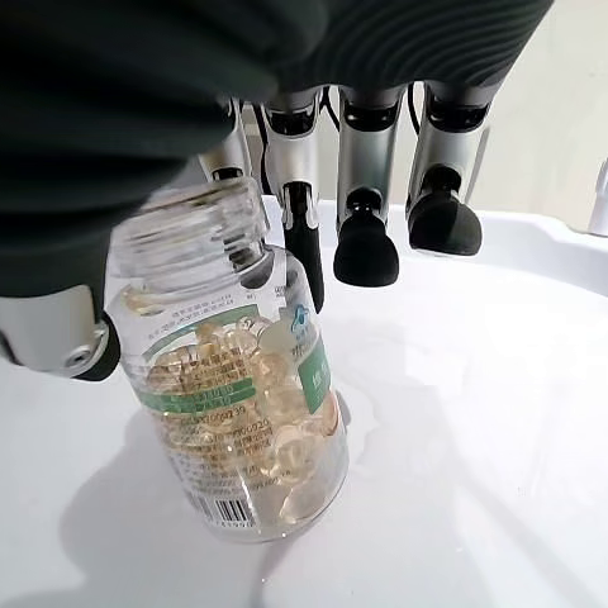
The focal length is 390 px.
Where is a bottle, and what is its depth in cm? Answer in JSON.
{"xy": [242, 404], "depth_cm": 8.7}
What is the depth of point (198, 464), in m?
0.088
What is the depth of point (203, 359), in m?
0.082
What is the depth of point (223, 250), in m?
0.081
